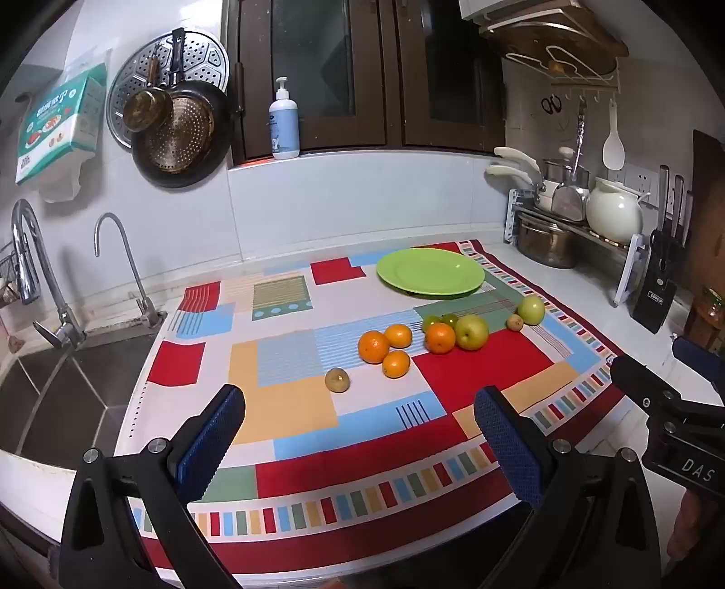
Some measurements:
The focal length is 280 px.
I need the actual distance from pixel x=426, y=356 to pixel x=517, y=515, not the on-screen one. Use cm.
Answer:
~23.1 centimetres
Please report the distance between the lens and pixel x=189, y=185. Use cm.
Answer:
~45.4 centimetres
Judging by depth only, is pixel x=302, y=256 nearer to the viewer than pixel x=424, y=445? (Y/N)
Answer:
N
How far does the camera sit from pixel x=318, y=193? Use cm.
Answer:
~55.6 centimetres
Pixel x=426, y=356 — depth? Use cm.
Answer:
~35.5 centimetres
